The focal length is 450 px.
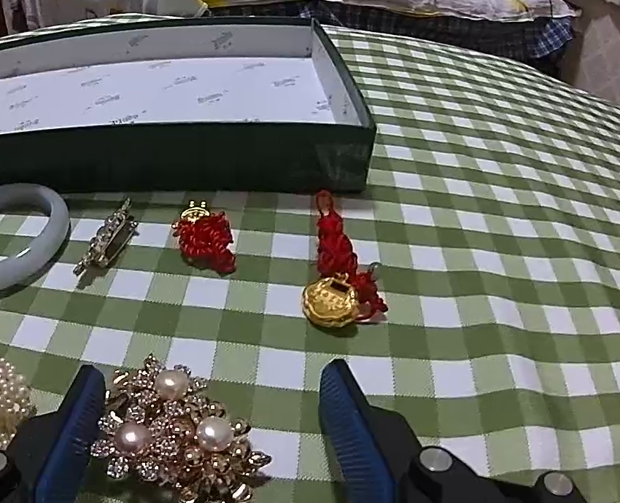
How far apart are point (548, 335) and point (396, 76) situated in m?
0.26

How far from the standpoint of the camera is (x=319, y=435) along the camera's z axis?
12.1 centimetres

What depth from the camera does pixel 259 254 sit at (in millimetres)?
174

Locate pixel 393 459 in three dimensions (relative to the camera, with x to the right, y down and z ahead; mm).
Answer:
(18, 40, 80)

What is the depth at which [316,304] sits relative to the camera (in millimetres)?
151

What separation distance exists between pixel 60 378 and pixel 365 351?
10.0 centimetres

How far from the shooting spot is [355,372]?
0.452 ft

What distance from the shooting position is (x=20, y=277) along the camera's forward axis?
0.14 m

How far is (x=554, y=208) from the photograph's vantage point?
8.93 inches

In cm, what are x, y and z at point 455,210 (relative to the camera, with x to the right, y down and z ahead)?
(7.2, -2.0, 21.2)

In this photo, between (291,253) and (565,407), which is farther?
(291,253)

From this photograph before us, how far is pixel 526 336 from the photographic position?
156mm

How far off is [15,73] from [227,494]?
405mm

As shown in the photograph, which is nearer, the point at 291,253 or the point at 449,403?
the point at 449,403

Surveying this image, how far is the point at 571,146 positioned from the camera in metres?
0.30

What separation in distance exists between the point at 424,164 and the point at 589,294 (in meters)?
0.11

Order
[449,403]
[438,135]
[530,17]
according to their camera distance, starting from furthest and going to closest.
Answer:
[530,17], [438,135], [449,403]

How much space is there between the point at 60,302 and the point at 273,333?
79mm

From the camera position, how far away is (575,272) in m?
0.19

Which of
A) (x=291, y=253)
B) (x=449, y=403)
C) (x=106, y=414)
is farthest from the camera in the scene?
(x=291, y=253)

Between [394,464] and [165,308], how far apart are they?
0.328 ft

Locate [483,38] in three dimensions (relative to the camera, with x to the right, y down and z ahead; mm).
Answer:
(470, -533, 994)

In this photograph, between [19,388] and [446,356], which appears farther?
[446,356]
